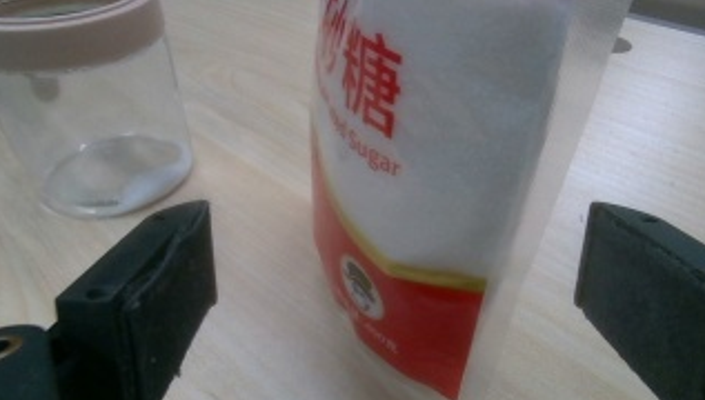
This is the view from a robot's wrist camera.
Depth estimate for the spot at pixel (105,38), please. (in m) 0.182 metres
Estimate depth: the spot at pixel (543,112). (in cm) 9.2 centimetres
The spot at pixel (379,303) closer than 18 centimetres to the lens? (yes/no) yes
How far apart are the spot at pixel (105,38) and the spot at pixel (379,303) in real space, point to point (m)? 0.143 metres
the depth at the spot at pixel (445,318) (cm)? 13.2 centimetres
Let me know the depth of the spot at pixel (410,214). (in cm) 11.8 centimetres
